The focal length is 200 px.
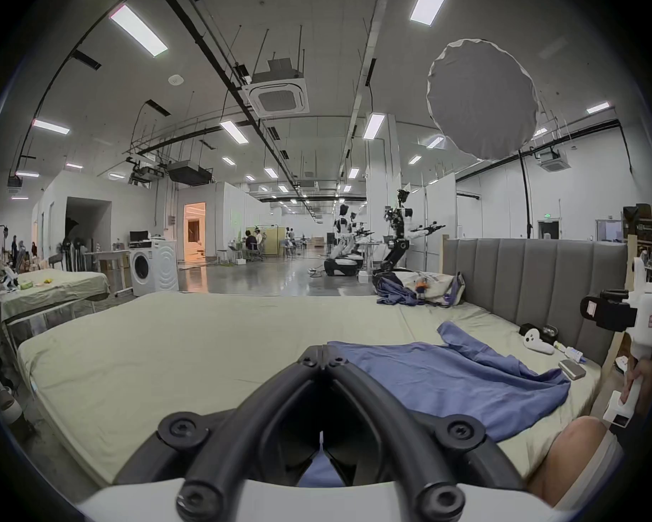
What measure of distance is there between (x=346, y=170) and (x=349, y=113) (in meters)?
2.448

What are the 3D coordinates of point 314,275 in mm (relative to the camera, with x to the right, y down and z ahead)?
(-254, 322, 4497)

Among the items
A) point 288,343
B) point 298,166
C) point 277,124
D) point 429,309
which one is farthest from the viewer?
point 298,166

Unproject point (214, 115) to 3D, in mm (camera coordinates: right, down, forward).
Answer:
(-3290, -4337, 4380)

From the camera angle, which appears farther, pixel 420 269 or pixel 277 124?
pixel 277 124

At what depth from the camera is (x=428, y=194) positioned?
3.210 meters

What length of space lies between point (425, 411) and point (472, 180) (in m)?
9.921

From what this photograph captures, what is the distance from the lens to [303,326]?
748 mm

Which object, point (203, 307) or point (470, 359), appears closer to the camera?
point (470, 359)

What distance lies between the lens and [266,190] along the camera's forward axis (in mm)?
7746

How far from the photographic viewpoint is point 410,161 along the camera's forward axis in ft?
23.230

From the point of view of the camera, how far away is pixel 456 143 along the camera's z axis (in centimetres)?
108.7

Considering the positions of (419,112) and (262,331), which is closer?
(262,331)

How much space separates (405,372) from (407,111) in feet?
24.502

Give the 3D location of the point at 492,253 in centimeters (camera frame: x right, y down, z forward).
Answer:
(78.3, -3.4, 73.9)

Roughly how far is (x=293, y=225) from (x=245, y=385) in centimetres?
733.7

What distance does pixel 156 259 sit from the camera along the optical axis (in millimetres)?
2175

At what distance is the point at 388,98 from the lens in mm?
4639

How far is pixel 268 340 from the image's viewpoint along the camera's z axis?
0.622 metres

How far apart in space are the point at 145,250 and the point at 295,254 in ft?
17.669

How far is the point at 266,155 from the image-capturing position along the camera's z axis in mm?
6917

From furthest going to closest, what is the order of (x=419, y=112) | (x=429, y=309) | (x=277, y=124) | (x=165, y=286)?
1. (x=277, y=124)
2. (x=419, y=112)
3. (x=165, y=286)
4. (x=429, y=309)

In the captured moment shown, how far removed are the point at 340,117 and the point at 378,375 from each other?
289.13 inches
